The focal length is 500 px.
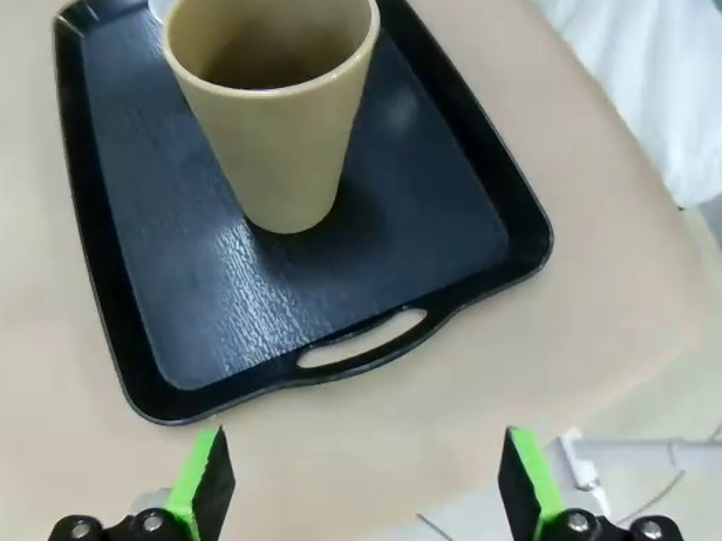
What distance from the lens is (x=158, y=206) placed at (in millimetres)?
324

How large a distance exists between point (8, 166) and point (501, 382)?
1.348ft

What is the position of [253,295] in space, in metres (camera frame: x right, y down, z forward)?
(-0.068, 0.016, 0.311)

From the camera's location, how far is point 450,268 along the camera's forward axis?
12.92 inches

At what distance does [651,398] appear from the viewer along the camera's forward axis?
1200 millimetres

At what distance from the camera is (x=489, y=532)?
106.4 cm

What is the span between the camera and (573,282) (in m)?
0.34

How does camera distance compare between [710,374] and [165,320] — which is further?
[710,374]

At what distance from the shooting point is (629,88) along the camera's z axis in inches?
15.27

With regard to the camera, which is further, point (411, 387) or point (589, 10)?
point (589, 10)

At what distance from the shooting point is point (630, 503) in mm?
1102

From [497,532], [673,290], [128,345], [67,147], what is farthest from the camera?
[497,532]

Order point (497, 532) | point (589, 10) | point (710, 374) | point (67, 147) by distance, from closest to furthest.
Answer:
1. point (67, 147)
2. point (589, 10)
3. point (497, 532)
4. point (710, 374)

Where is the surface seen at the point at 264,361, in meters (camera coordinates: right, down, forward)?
(-0.059, 0.056, 0.299)

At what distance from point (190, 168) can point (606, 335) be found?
320 millimetres

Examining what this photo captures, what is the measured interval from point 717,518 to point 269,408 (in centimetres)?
153.7

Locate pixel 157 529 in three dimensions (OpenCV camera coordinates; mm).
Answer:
(-43, 54, 89)

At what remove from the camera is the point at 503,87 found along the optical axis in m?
0.39

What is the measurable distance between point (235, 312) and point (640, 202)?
32.5cm

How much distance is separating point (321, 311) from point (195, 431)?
0.11 meters

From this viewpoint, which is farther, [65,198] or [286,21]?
[65,198]

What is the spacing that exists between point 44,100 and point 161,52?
4.36 inches

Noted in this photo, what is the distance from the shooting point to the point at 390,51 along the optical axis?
1.248ft
